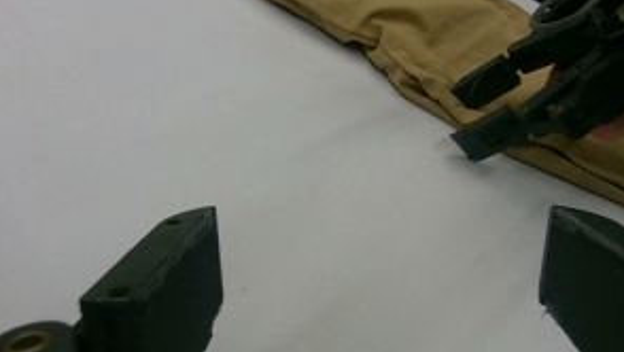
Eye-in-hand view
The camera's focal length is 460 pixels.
Of the spot at pixel (391, 308) and the spot at pixel (52, 336), which one is farther from the camera? Format: JSON
Answer: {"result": "spot at pixel (391, 308)"}
which of the spot at pixel (425, 20) and the spot at pixel (425, 170) does the camera see from farther away
Format: JSON
Answer: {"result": "spot at pixel (425, 20)"}
For the log: distance between the spot at pixel (391, 308) and the spot at pixel (100, 331)? Answer in inches. Format: JSON
Answer: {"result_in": 5.9}
Estimate, in the real 3D scene, the distance from the spot at pixel (425, 170) to the spot at pixel (425, 20). Answer in inches. Format: JSON
Answer: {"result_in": 5.4}
Pick the farther one: the spot at pixel (100, 331) or the spot at pixel (119, 164). Format: JSON
Answer: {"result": "spot at pixel (119, 164)"}
Compute the depth of the spot at pixel (582, 194) in camera coordinates. Answer in inches. Format: JSON
Answer: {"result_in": 11.0}
Compute the norm of the vector from the spot at pixel (119, 164) to the spot at pixel (582, 194). Answer in inches. Format: JSON
Answer: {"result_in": 10.6}
